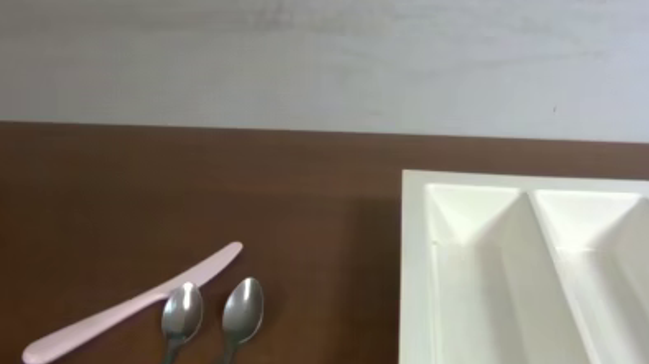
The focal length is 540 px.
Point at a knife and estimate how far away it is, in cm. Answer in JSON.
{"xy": [50, 348], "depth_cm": 34.5}
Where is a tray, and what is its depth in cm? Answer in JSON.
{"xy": [562, 292], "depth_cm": 30.4}
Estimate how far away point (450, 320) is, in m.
0.361
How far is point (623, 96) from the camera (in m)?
0.540
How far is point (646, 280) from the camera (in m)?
0.363
